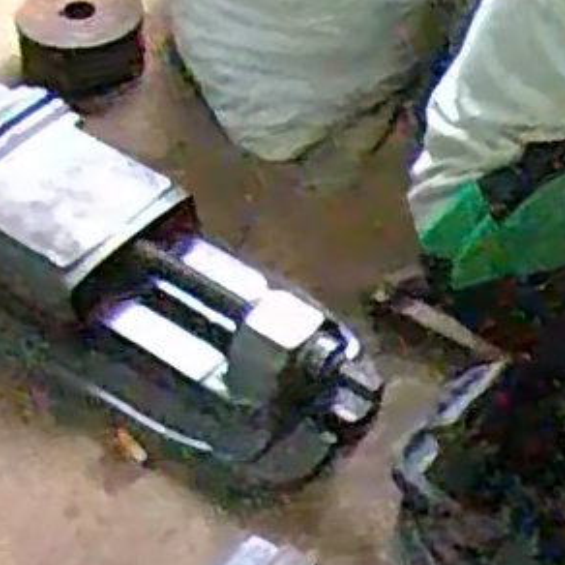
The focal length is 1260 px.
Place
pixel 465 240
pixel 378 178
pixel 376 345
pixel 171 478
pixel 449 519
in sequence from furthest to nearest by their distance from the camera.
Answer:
pixel 378 178
pixel 376 345
pixel 171 478
pixel 449 519
pixel 465 240

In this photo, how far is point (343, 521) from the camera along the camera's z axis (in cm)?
118.9

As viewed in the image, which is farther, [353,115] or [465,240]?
[353,115]

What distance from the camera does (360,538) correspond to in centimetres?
118.4

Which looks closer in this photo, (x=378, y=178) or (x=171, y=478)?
(x=171, y=478)

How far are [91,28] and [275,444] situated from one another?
683 mm

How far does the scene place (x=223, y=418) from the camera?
1192 mm

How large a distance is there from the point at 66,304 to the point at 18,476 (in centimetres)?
18.0

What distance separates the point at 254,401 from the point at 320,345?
0.083 metres

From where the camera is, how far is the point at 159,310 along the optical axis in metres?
1.232

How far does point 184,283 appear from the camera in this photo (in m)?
1.231

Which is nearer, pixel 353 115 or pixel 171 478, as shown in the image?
pixel 171 478

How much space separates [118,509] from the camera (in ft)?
3.935

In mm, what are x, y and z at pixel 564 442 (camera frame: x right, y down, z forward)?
(235, 134, 1052)

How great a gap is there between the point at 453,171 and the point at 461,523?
1.095 ft

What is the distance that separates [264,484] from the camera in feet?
3.867

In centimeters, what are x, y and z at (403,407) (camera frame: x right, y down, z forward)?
(12.1, 12.5, 126.0)

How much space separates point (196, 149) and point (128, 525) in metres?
0.581

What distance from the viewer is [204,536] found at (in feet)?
3.747

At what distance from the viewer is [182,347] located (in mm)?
1212

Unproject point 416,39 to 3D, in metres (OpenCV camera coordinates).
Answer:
(0.151, -0.273, 1.458)

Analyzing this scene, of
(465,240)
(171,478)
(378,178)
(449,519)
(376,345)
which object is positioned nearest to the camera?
(465,240)

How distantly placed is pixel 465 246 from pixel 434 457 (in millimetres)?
278
